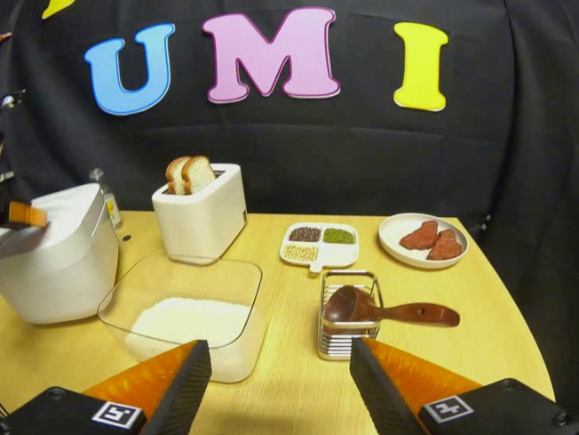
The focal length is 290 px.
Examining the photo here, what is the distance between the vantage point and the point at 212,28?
0.579 meters

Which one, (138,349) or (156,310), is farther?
(156,310)

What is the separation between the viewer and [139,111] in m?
0.695

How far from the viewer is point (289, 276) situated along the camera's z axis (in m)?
0.502

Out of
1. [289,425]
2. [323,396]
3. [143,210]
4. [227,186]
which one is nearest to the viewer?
[289,425]

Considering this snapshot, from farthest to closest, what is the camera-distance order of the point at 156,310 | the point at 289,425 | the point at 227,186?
the point at 227,186 → the point at 156,310 → the point at 289,425

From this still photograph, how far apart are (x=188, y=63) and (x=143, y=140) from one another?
0.288 m

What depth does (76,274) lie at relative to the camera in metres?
0.339

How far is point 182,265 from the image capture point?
1.333 ft

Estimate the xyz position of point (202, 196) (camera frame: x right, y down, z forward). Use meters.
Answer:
(-0.155, -0.043, 0.491)

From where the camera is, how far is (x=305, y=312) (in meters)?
0.413

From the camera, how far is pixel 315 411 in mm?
253

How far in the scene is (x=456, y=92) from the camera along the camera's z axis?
24.96 inches

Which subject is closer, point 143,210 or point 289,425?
point 289,425

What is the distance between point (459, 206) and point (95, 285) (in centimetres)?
97.9

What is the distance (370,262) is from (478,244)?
0.618 meters

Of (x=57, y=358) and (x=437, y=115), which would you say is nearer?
(x=57, y=358)

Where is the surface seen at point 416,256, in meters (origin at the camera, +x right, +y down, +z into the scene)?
(0.252, 0.086, 0.518)

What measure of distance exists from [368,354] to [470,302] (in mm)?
390

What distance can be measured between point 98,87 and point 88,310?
739mm

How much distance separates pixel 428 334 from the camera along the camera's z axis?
346 millimetres

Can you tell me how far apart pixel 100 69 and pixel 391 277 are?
100.0 centimetres

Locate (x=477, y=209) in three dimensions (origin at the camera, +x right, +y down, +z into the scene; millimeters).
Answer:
(630, -33, 805)
